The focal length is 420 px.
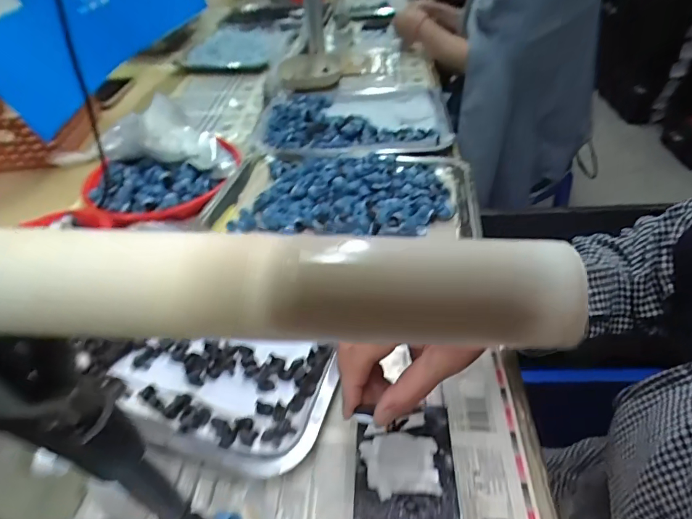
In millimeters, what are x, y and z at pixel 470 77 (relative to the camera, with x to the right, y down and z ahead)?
(251, -367, 842)

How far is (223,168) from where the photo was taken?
624 mm

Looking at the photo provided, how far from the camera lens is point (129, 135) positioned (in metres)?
0.591

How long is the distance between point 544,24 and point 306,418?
2.924 feet

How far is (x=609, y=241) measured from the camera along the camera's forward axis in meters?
0.389

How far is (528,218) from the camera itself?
811mm

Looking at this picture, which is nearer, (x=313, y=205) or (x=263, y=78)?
(x=313, y=205)

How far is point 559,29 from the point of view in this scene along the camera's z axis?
858 mm

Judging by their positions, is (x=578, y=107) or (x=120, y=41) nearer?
(x=578, y=107)

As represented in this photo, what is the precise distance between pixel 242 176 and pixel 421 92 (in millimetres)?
442

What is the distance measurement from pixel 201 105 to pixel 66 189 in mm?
429

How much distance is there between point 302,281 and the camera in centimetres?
8.6

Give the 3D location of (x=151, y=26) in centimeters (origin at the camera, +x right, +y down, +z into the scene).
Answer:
(-56.5, -67.6, 120.9)

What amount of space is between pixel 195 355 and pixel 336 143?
16.70 inches

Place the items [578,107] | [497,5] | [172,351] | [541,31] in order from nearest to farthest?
1. [172,351]
2. [497,5]
3. [541,31]
4. [578,107]

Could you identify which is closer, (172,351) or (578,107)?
(172,351)

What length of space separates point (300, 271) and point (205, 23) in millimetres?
1555

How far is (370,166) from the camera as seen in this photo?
62.0cm

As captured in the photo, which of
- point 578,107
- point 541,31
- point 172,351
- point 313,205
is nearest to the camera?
point 172,351

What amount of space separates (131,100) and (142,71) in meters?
0.092

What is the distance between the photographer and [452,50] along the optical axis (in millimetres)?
1084

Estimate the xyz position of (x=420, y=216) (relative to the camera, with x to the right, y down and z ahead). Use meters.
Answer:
(0.095, -0.055, 0.529)

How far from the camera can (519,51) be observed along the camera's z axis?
86.7 cm
